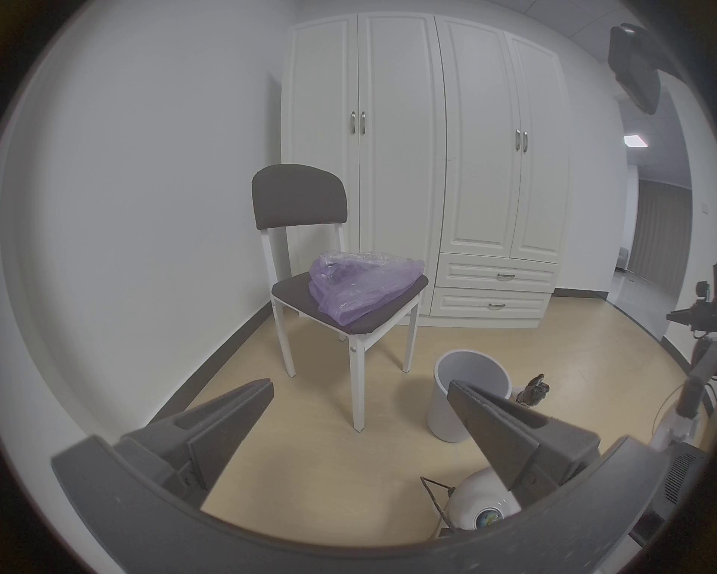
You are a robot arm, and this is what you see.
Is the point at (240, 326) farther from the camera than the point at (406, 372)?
yes
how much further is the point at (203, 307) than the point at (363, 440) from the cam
0.178 m
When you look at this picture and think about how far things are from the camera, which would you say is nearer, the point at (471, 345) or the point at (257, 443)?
the point at (257, 443)
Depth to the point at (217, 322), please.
0.772 m
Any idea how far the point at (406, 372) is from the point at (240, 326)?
0.867 m
